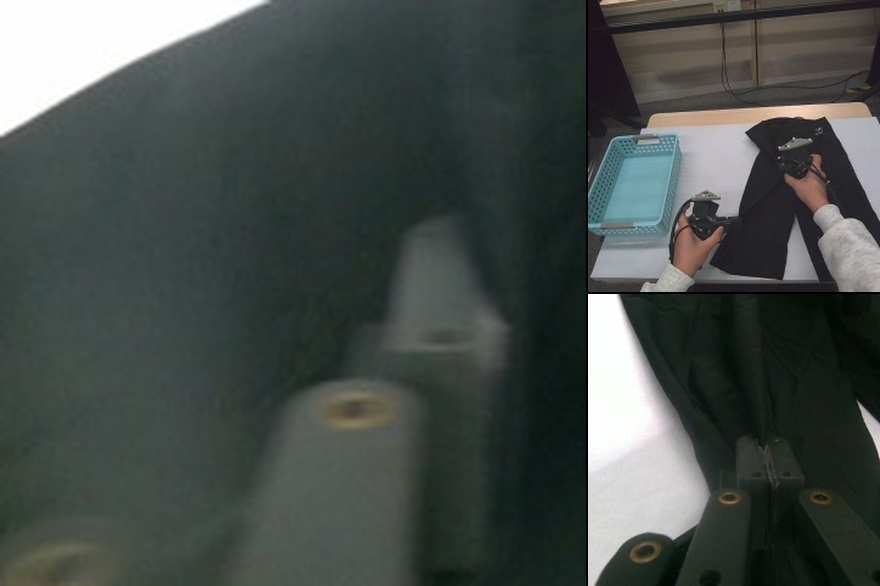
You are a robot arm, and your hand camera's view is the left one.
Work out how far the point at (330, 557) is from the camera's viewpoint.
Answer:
5.7 cm
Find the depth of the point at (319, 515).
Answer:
6.1 cm
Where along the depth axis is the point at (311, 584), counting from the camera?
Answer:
5.5 cm
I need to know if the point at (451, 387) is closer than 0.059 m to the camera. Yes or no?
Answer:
no
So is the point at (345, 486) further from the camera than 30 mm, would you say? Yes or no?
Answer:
yes
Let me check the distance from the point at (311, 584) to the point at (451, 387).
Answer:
2.7 cm
